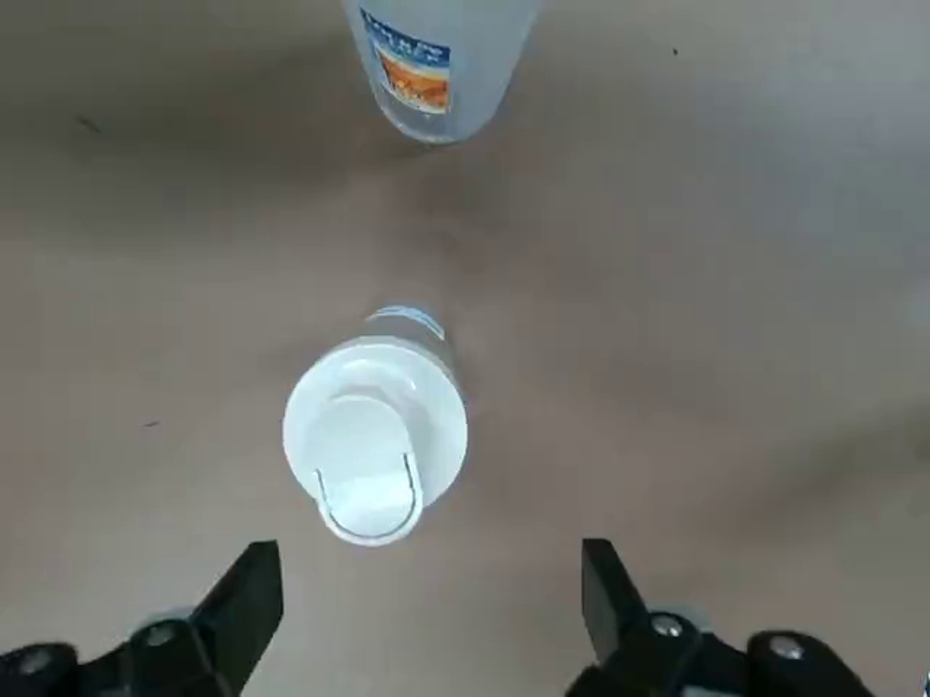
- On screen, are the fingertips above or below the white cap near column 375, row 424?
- Below.
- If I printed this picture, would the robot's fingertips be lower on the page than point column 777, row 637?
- No.
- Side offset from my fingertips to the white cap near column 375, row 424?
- Left 1.6 cm.
